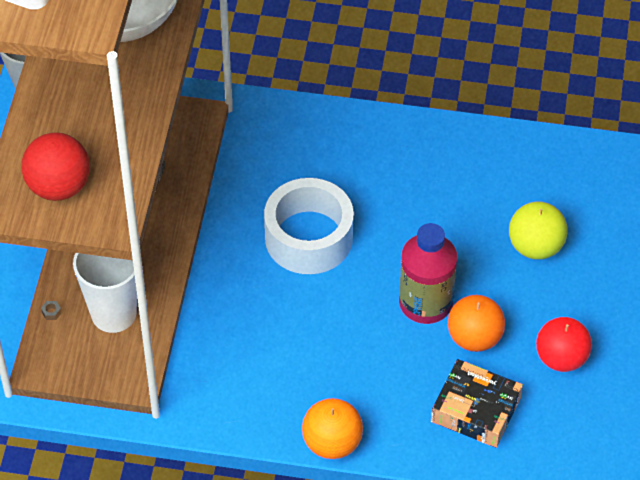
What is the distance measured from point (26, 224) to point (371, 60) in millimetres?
1746

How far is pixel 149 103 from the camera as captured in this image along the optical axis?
7.033ft

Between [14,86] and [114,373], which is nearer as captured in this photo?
[114,373]

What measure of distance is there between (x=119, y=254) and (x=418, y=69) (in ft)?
5.727

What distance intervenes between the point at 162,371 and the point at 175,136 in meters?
0.327

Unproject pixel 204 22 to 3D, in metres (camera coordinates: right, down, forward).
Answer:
(-0.208, -0.391, 3.784)

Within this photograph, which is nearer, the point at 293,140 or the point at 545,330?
the point at 545,330

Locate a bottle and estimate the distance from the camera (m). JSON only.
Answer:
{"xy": [427, 275], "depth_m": 2.281}

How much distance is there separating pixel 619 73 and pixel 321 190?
1.430 meters

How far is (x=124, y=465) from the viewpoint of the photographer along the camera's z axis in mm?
3258

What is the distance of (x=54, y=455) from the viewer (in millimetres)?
3268

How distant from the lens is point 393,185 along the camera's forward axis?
97.18 inches

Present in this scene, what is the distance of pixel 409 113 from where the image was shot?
253.1 centimetres

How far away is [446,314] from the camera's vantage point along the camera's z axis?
7.736ft

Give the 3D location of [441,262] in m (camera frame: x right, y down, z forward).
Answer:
(0.132, 0.024, 2.279)

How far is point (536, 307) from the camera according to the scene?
93.28 inches

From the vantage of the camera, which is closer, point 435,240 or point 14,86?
point 435,240

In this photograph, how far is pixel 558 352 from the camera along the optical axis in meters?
2.280
